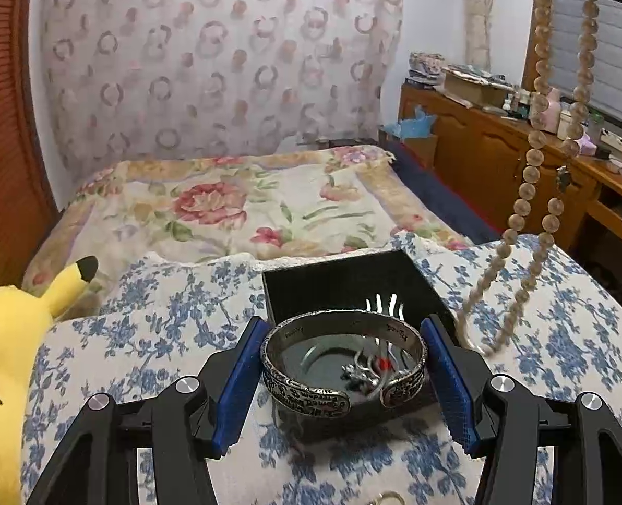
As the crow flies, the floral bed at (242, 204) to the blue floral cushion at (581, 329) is 954 mm.
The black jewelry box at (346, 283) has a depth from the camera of 281 mm.
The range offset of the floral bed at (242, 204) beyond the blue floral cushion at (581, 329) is 757 mm.
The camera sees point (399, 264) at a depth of 283 mm.
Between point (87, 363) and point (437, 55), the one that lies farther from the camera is point (437, 55).
